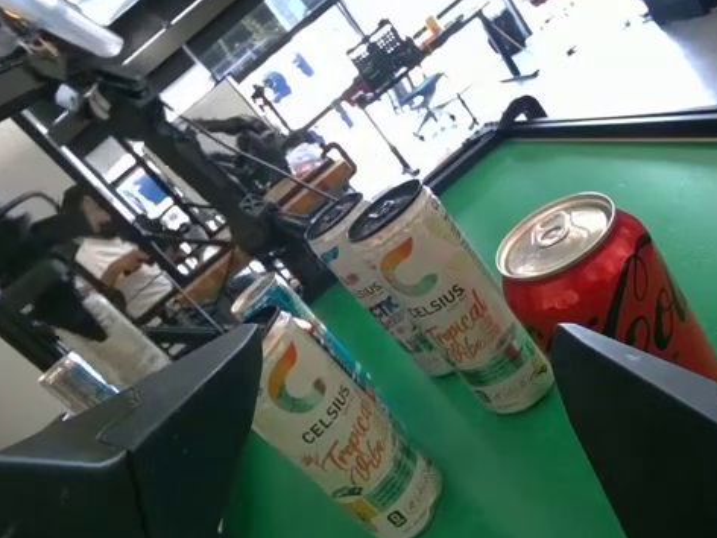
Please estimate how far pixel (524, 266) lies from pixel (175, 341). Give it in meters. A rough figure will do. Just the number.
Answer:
0.65
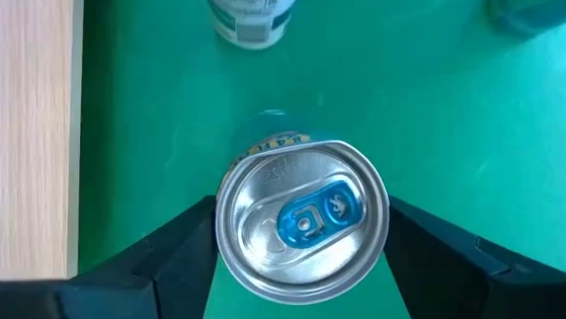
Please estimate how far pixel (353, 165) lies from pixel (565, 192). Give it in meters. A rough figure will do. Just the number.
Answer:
0.27
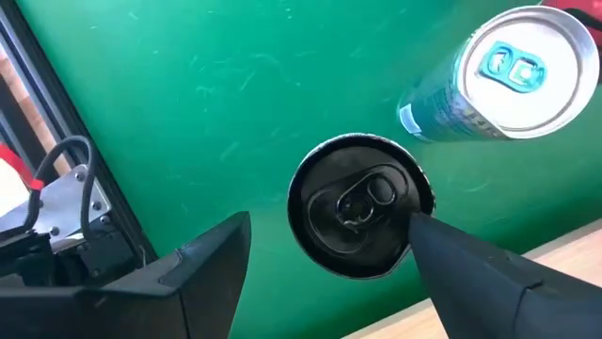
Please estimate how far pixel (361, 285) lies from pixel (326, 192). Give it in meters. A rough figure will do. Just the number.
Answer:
0.19
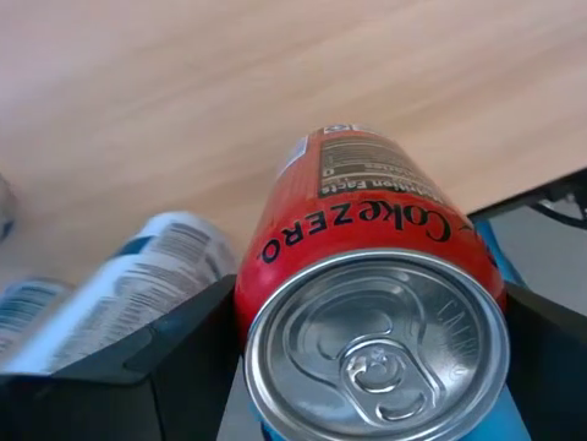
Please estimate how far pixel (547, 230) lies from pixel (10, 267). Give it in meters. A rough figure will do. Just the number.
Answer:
0.34
